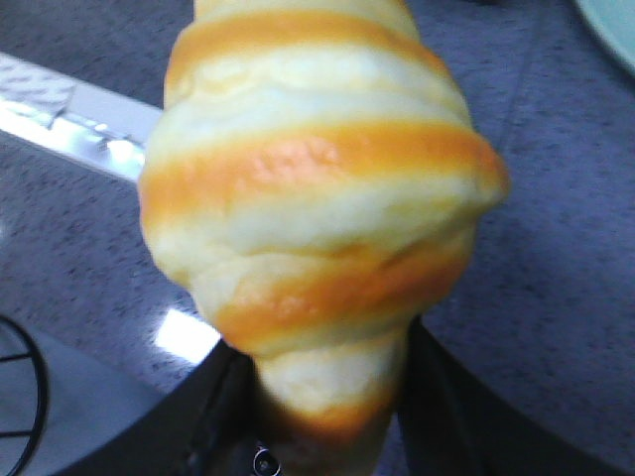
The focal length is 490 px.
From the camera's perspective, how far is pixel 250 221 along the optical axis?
7.2 cm

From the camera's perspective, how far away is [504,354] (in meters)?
0.218

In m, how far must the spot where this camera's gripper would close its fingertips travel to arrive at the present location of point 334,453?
0.028

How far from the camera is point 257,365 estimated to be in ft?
0.302

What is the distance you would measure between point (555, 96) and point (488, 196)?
0.194m

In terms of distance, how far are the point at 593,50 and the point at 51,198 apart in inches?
11.78

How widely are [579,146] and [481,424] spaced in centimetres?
20.4

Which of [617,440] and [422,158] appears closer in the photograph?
[422,158]

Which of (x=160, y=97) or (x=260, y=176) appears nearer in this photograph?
(x=260, y=176)

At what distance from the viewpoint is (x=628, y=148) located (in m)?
0.231

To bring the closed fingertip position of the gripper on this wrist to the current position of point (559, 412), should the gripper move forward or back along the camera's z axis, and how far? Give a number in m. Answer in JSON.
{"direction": "forward", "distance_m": 0.092}

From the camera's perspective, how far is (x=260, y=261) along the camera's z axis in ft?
0.245

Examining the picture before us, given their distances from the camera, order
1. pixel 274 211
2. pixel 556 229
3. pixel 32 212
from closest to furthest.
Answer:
pixel 274 211, pixel 556 229, pixel 32 212

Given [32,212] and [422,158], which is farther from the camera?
[32,212]

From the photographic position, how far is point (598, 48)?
0.808 ft

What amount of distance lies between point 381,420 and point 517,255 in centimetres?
16.0

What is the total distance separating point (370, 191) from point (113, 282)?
224 millimetres

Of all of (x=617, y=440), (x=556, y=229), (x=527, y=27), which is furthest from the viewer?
(x=527, y=27)

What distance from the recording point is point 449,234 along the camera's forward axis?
0.080m

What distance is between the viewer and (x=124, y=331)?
251 mm

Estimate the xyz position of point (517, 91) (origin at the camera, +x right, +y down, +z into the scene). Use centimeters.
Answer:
(10.2, -6.8, 24.8)

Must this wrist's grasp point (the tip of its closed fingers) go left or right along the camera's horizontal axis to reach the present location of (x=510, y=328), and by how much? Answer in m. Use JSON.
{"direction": "right", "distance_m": 0.085}

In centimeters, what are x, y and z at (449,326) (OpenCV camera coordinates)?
(6.2, 4.6, 22.4)

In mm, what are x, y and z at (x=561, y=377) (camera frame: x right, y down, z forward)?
(106, 65, 212)

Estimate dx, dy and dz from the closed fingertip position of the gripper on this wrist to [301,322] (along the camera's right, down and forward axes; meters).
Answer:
(-0.005, -0.017, -0.042)

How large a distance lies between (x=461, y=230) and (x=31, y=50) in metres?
0.323

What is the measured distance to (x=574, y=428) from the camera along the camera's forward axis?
206 millimetres
